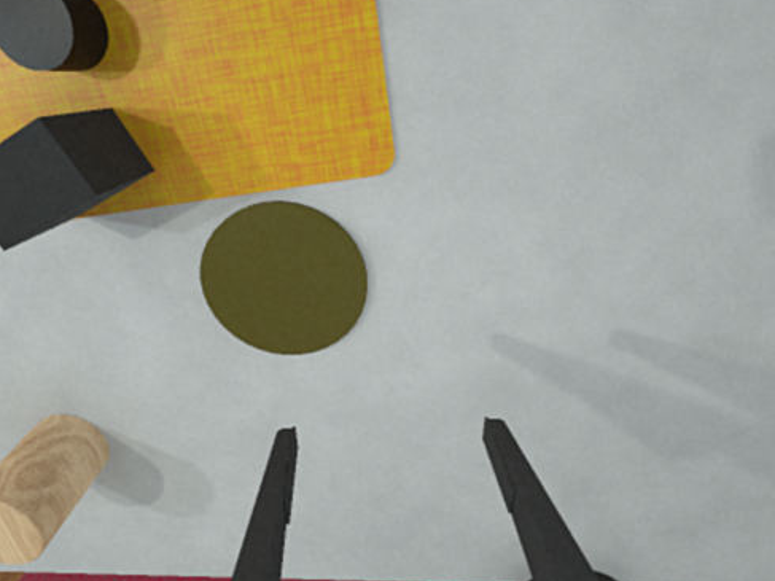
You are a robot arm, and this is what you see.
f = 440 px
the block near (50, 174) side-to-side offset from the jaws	14cm to the left
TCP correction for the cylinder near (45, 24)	14cm to the left; 12cm up
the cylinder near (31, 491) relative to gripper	20cm to the left; 13cm down; 8cm forward
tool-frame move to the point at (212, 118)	8cm to the left; 8cm up; 13cm forward
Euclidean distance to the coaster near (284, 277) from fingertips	13cm
